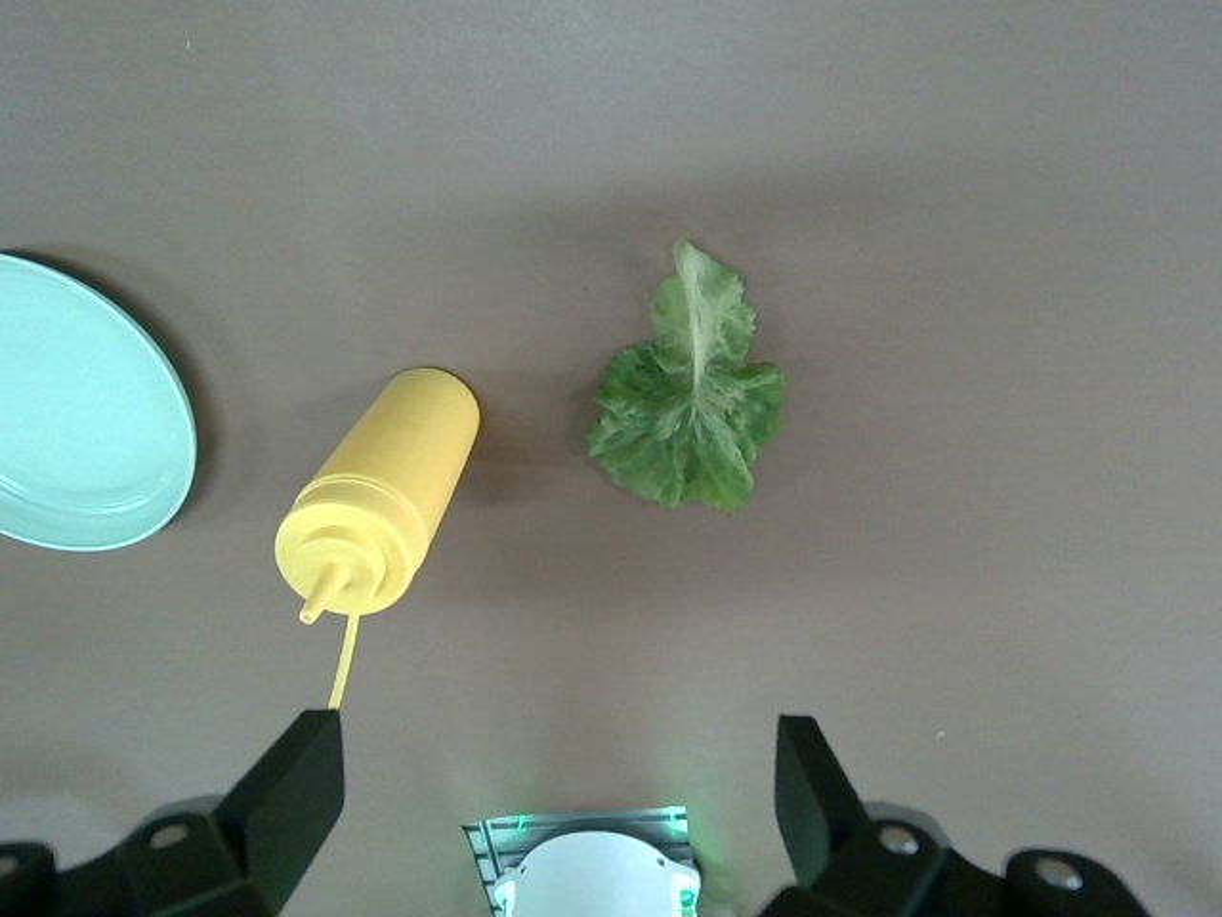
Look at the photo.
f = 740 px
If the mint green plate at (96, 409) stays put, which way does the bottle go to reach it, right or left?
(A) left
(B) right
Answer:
A
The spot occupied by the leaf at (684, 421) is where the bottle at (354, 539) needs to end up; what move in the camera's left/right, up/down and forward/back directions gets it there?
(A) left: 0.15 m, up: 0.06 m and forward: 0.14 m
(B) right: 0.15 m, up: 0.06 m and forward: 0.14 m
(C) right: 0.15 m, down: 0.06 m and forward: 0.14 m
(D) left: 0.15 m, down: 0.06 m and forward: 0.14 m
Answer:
B
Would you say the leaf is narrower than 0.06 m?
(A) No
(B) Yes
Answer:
A
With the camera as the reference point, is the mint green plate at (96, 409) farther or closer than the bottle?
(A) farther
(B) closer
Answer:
A
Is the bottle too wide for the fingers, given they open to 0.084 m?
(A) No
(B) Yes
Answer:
A
